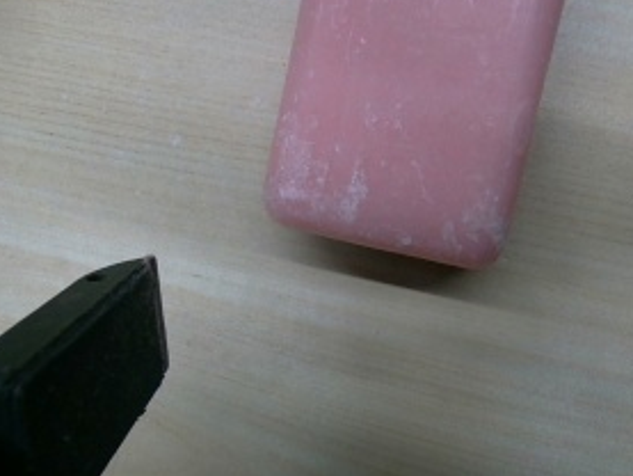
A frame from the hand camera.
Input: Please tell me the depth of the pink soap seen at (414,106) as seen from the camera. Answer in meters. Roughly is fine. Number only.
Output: 0.10
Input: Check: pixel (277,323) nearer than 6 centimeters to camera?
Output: no
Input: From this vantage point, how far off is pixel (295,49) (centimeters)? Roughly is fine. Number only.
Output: 10
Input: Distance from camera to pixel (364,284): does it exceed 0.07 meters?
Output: yes
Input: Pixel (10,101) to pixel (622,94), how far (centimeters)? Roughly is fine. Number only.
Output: 16
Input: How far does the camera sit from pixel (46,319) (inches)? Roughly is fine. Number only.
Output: 3
